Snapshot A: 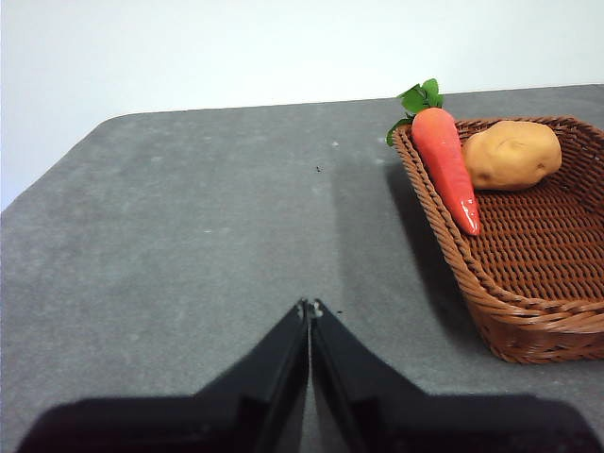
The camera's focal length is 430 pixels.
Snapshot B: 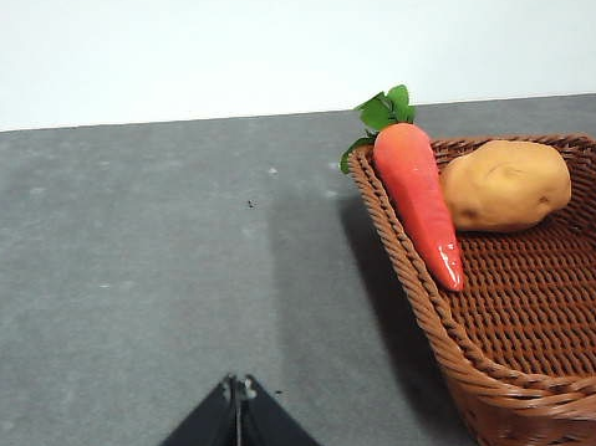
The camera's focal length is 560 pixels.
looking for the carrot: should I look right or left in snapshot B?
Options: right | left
right
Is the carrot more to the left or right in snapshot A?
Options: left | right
right
